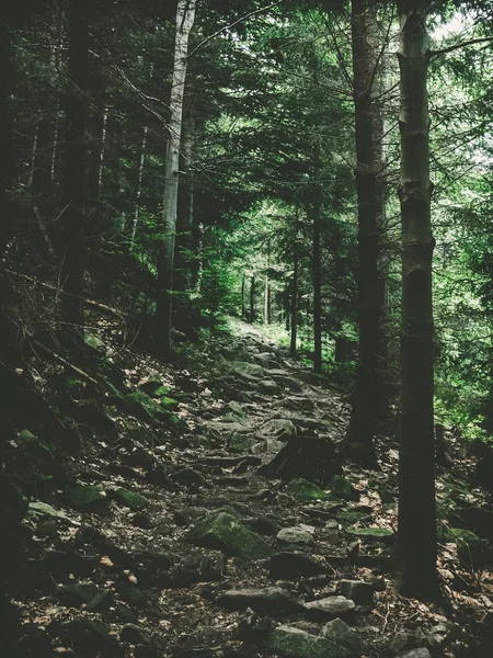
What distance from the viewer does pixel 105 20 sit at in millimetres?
6980

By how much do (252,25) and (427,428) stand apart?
1548 centimetres

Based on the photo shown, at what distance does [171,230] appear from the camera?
36.9 ft

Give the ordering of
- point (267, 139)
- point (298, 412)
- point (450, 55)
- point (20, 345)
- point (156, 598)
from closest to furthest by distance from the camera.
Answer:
point (156, 598) → point (20, 345) → point (450, 55) → point (298, 412) → point (267, 139)

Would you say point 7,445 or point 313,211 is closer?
point 7,445

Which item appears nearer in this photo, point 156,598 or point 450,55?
point 156,598

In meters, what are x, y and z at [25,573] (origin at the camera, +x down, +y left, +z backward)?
(1.65, 1.49, -3.09)

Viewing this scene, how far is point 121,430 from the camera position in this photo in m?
6.73

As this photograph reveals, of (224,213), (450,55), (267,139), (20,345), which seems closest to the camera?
(20,345)

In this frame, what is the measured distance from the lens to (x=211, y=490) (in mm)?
6121

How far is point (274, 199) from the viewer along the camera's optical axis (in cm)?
1642

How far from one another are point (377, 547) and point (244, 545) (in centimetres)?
142

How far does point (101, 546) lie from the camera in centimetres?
399

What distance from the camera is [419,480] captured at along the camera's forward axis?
4.00 m

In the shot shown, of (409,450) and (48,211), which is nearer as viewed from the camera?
(409,450)

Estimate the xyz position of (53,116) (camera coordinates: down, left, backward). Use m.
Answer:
(-3.74, 3.41, -8.07)

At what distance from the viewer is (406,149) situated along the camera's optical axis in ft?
13.4

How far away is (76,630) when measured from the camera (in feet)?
9.13

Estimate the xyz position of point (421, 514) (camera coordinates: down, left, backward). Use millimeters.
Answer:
(1623, -1527, -3994)

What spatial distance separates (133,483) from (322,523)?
7.76 ft

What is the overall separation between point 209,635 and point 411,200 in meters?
3.83

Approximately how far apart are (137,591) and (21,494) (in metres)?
1.18

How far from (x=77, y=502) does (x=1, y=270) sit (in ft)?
8.10
